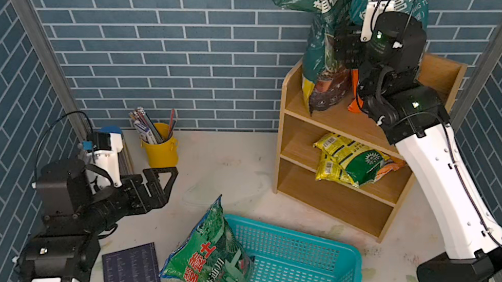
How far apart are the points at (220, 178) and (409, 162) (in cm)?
68.0
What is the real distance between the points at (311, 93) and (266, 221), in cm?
40.3
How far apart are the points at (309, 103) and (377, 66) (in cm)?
26.7
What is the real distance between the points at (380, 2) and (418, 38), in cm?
10.1
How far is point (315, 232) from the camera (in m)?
1.008
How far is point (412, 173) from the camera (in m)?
0.538
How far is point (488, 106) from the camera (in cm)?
106.7
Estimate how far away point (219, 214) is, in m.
0.802
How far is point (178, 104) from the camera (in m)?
1.178
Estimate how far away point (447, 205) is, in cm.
50.1
